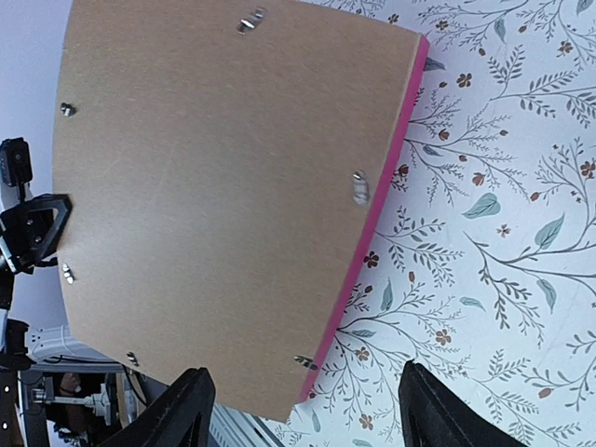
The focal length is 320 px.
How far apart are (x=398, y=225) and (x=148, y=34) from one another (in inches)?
10.82

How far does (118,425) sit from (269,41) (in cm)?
155.2

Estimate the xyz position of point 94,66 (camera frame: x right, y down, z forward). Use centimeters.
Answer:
(-17.7, -13.4, 21.1)

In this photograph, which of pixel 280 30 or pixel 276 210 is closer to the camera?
pixel 280 30

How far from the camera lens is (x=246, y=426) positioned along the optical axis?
409mm

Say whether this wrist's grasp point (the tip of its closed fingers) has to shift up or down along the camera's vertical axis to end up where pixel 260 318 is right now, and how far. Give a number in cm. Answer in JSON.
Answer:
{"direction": "down", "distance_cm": 3.0}

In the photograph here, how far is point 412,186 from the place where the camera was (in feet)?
0.942

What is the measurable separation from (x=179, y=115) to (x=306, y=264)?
0.488 ft

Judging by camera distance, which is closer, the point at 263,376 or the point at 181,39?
the point at 181,39

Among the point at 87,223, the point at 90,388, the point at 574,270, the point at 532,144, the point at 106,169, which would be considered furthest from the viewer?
the point at 90,388

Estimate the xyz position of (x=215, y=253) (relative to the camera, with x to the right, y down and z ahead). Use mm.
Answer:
(-68, 26, 250)

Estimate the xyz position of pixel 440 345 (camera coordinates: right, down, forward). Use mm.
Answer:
(120, 105, 240)

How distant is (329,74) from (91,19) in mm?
217

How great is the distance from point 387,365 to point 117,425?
55.72 inches

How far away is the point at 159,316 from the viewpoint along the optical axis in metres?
0.284

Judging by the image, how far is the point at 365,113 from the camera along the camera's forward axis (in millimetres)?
200

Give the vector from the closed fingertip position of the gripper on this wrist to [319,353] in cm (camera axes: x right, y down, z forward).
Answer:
(1.7, 7.0, 18.5)

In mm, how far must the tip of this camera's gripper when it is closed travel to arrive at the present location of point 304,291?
155

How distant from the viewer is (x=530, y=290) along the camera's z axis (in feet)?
0.634

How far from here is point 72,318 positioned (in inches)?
12.49

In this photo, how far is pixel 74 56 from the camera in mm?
209

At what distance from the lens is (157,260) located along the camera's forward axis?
262 mm

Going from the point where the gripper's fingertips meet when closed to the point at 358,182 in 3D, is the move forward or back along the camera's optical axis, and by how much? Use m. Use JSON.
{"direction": "forward", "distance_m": 0.123}

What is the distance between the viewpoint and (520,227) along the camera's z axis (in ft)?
0.680

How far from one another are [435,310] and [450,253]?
51 millimetres

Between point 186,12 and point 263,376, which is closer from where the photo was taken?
point 186,12

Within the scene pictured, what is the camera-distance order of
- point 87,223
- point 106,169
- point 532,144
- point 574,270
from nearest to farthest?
point 574,270 < point 532,144 < point 106,169 < point 87,223
